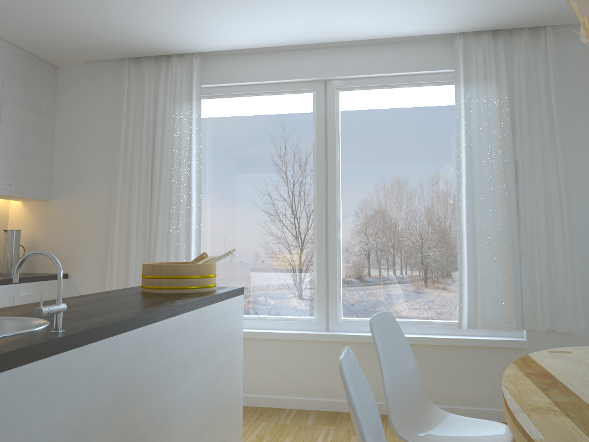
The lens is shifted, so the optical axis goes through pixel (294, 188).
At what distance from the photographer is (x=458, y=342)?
3489 mm

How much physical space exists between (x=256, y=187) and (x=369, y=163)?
91 cm

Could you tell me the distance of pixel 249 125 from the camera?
4098 millimetres

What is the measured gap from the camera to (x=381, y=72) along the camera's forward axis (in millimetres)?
3846

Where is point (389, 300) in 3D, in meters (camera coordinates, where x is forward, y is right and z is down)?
(3.74, 0.70, 0.82)

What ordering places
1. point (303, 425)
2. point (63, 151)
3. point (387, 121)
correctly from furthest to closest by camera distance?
point (63, 151)
point (387, 121)
point (303, 425)

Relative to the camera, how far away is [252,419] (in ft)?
11.4

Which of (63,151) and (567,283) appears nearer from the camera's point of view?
(567,283)

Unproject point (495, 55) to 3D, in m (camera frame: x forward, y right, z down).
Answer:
(3.65, 1.44, -0.96)

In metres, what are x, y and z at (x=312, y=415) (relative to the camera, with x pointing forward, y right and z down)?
(3.56, 0.12, 1.58)

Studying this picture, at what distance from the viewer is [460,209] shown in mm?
3603

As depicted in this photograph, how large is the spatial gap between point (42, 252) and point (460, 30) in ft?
10.5

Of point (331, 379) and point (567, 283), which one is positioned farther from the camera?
point (331, 379)

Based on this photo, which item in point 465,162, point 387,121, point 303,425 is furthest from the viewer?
point 387,121

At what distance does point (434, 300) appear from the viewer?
145 inches

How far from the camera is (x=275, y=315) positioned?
3891mm

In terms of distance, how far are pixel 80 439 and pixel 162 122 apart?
302 cm

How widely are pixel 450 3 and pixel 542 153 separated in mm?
1213

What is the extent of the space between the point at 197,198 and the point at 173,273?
1.58m

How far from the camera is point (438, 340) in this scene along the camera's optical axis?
3516 millimetres

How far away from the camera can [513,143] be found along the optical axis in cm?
358

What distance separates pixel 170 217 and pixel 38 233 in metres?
1.23

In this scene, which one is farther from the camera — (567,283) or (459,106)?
(459,106)
